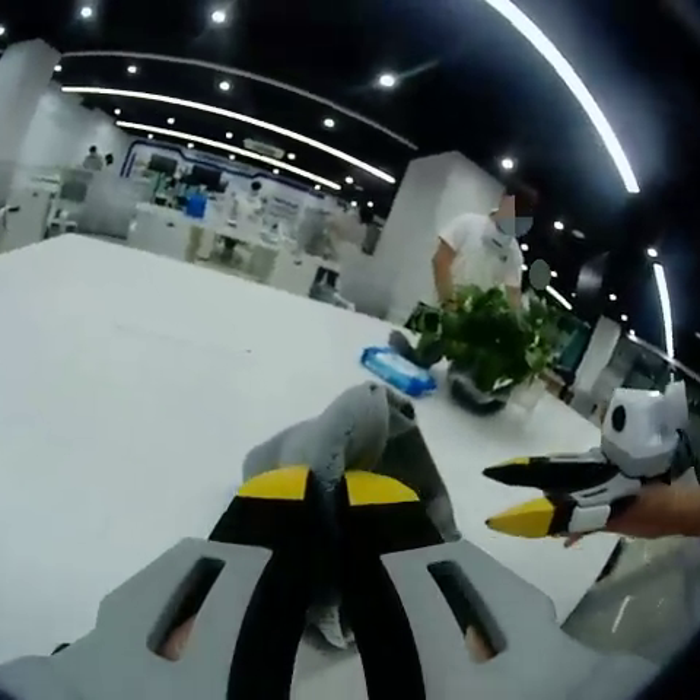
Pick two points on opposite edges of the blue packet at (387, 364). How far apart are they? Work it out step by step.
True size ≈ 18.1 cm
Opposite edges: (364, 350), (431, 391)
Apparent size = √((431 - 364)² + (391 - 350)²) = 79 px
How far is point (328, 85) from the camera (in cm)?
280.0
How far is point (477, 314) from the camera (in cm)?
65.6
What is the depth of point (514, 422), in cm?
72.3
